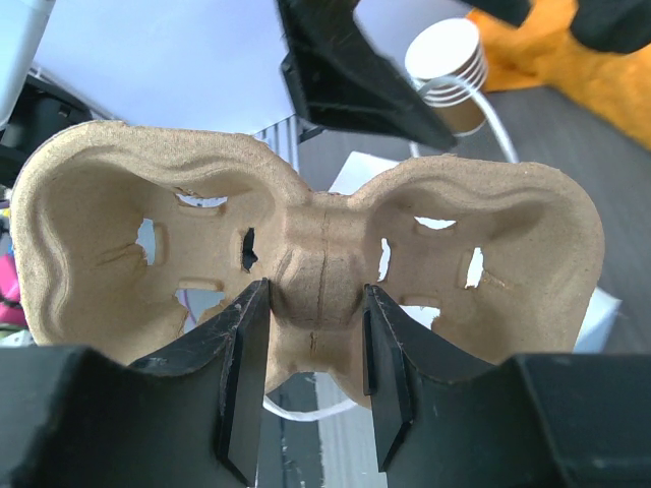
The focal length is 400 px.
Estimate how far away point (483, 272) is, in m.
0.186
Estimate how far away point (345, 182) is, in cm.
32.2
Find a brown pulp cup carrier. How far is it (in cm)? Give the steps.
Position in the image: (100, 177)
Endpoints: (15, 240), (589, 297)
Span in pixels = sqrt((589 - 15)**2 + (297 - 240)**2) = 577 px
Physical span ~ 20.8 cm
Distance = focal length * physical span / span in pixels = 400 * 20.8 / 577 = 14.4 cm
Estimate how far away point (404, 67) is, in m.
0.711
